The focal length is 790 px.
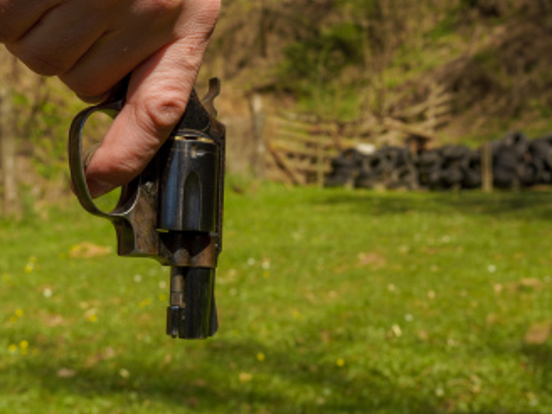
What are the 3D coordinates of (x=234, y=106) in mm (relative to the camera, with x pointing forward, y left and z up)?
(27499, 1433, 3483)

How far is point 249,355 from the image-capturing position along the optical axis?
463 cm

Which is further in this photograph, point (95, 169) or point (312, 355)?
point (312, 355)

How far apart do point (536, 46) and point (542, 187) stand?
10792 millimetres

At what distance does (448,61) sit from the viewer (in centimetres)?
2612

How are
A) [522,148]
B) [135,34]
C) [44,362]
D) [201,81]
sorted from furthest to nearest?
1. [201,81]
2. [522,148]
3. [44,362]
4. [135,34]

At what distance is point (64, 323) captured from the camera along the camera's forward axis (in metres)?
5.45

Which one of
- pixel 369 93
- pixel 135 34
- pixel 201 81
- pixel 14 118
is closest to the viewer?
pixel 135 34

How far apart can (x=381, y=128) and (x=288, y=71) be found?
1213 cm

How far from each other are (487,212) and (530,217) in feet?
2.85

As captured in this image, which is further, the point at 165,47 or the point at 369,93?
the point at 369,93

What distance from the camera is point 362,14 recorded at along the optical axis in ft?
96.4

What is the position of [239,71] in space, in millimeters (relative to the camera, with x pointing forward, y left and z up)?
(30821, 1410, 5282)

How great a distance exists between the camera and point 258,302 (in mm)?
5878

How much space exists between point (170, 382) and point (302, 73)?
88.9 ft

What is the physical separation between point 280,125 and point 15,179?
26.0 ft

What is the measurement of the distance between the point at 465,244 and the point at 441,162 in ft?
25.9

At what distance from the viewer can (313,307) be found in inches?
224

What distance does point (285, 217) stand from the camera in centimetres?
1077

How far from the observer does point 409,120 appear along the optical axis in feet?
68.7

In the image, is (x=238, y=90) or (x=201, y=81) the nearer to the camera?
(x=201, y=81)

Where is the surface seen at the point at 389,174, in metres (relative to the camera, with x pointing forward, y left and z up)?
(15.91, -2.29, 0.66)

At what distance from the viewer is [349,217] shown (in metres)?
10.7
